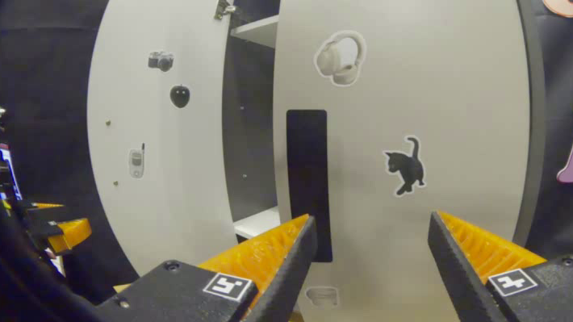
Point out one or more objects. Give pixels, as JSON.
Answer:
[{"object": "black handle", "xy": [309, 183]}]

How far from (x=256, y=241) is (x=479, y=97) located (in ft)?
0.77

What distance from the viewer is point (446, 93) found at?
0.20 m

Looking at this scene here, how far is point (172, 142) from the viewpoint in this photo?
40.7cm

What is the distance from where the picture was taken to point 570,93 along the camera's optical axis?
1.136 feet

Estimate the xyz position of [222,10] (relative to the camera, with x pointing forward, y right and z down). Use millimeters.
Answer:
(409, -147, -308)

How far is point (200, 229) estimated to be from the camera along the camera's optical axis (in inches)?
18.02

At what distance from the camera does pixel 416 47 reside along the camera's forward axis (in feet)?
0.67

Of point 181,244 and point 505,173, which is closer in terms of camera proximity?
point 505,173

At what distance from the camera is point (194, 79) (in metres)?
0.41

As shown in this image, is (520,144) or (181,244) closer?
(520,144)

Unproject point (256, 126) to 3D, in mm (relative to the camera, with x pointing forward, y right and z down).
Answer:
(540, -65, -80)

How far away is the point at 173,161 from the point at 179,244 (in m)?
0.17

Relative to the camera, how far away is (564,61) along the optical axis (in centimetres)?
33.3

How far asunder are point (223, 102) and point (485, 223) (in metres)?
0.46

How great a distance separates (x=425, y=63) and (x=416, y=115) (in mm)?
61

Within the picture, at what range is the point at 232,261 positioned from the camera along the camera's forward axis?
0.11m
